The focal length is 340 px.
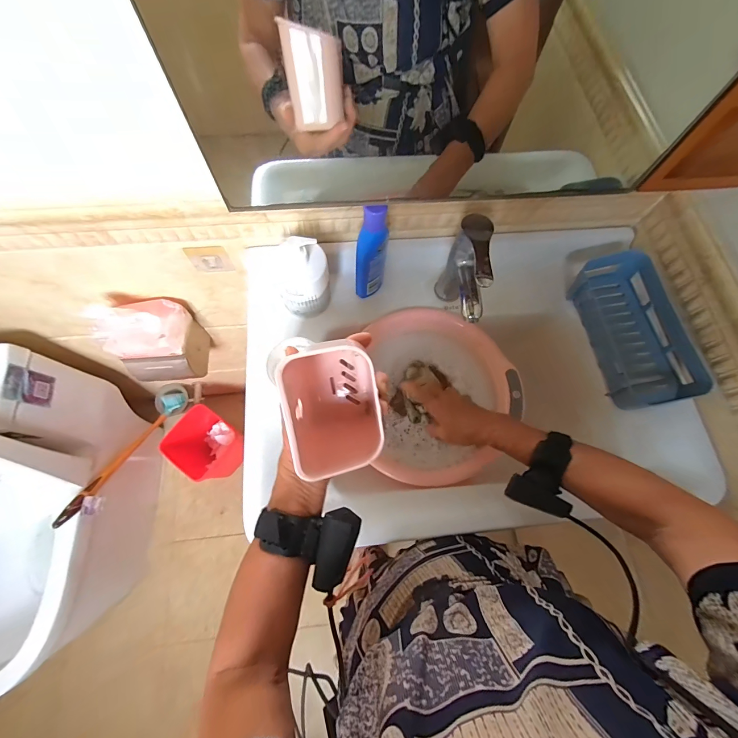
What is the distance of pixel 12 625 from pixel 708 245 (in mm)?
1658

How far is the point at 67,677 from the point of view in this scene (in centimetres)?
96.3

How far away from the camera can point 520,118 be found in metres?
1.017

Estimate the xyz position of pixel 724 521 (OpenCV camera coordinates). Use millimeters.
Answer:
(306, 132, 290)

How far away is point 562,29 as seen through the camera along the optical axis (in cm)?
81.8

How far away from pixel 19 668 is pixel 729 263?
1.488 m

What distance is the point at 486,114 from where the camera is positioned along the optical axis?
1.951 ft

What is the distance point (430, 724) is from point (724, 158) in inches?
28.60

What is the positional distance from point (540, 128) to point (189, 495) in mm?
1611

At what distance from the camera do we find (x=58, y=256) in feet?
1.858

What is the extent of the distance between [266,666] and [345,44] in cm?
83.6

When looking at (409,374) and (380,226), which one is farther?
(409,374)

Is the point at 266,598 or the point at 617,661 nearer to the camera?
the point at 617,661

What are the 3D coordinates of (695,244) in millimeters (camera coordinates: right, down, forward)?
(539, -205, 556)

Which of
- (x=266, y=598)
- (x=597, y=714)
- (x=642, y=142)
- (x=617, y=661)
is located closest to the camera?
(x=597, y=714)

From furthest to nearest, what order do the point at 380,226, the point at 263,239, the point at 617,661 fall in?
the point at 263,239 > the point at 380,226 > the point at 617,661

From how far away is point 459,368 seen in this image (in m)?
0.599

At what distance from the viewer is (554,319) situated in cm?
64.3

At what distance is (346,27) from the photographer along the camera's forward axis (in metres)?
0.540

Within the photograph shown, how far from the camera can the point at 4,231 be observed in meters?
0.506

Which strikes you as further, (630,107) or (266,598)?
(630,107)

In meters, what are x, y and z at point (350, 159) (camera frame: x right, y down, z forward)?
(-0.039, -0.445, 0.715)

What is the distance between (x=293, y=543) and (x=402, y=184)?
76.2 centimetres
